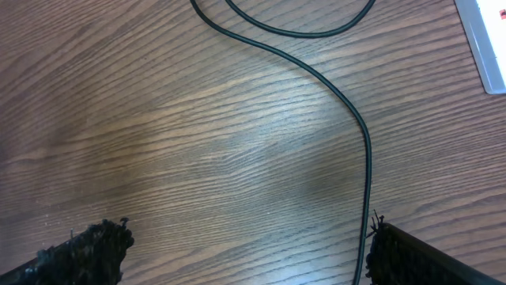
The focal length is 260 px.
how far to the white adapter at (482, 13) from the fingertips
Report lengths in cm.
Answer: 24.5 cm.
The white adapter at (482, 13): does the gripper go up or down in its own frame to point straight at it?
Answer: Up.
